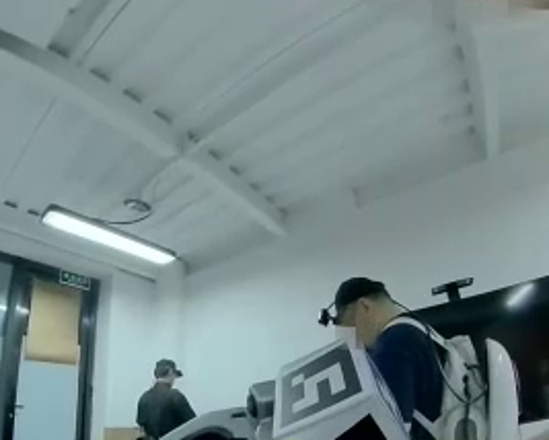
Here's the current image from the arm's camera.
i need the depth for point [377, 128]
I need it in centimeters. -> roughly 237.6 centimeters
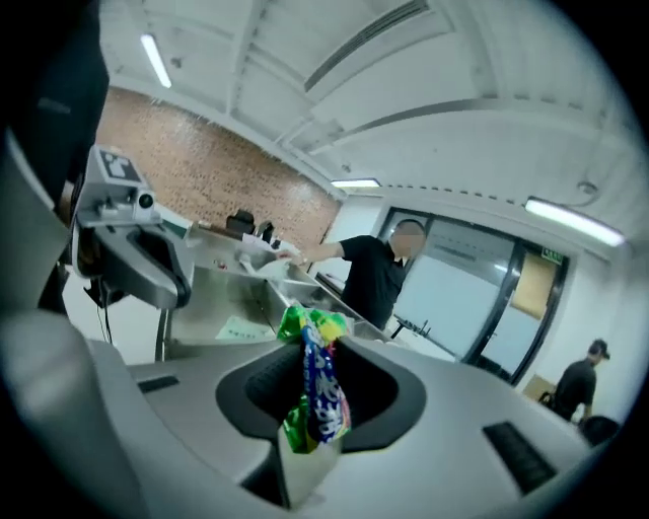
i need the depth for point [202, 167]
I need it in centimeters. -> roughly 235.6 centimeters
